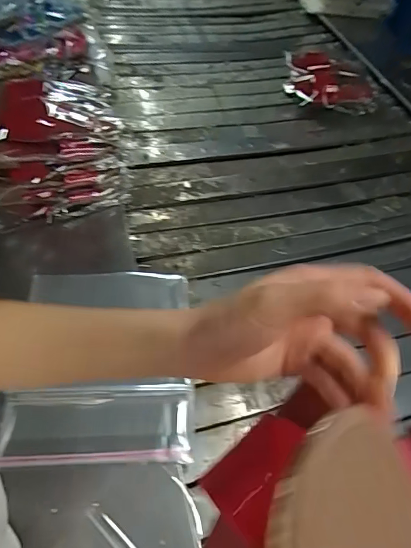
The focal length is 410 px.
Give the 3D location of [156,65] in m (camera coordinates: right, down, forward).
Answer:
(-0.153, -0.646, 1.266)

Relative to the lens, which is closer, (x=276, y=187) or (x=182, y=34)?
(x=276, y=187)

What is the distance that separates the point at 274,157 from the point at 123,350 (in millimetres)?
862

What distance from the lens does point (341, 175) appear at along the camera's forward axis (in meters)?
0.992

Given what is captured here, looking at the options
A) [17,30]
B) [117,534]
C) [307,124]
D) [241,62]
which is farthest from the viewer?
[241,62]

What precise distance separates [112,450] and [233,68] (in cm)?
115.8

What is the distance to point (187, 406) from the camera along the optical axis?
1.967ft

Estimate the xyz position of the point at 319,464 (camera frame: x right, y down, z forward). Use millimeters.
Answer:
(38, 63, 136)

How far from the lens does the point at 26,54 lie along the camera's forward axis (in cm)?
92.2

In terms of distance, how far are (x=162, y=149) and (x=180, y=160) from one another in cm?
6.2

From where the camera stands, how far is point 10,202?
0.748 m

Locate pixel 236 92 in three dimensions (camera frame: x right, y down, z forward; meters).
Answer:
(0.089, -0.526, 1.187)

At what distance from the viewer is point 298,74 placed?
3.810 feet

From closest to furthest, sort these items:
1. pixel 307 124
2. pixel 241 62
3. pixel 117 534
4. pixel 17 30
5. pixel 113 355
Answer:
pixel 113 355 → pixel 117 534 → pixel 17 30 → pixel 307 124 → pixel 241 62

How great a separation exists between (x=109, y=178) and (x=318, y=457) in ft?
2.349

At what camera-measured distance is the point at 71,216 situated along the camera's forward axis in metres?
0.796

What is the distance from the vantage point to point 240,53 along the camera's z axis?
1360 mm

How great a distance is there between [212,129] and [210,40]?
561mm

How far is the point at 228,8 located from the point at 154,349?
1.657 meters

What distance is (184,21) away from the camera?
150.3 centimetres

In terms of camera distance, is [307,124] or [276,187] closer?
[276,187]

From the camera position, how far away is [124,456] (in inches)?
21.59

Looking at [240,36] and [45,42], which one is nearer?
[45,42]
